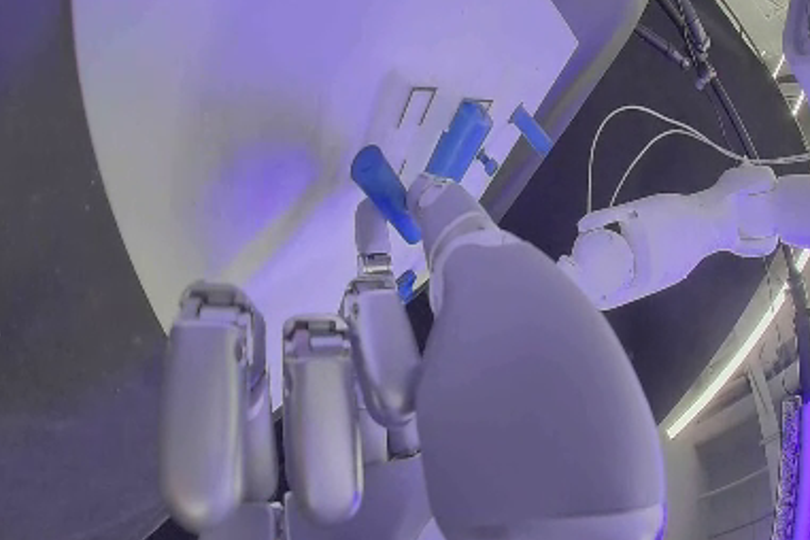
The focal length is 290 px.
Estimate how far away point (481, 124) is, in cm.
15.1
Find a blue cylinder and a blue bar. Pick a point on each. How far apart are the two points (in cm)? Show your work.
Blue cylinder: pixel (468, 128), depth ~ 15.0 cm
Blue bar: pixel (536, 137), depth ~ 23.9 cm
Offset in the image plane ~ 8.5 cm
Depth offset = 23.9 - 15.0 = 8.9 cm
Distance = sqrt(offset in the image plane**2 + depth offset**2) = sqrt(8.5**2 + 8.9**2) = 12.3 cm
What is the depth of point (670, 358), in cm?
81.9
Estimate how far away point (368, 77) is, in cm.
10.5
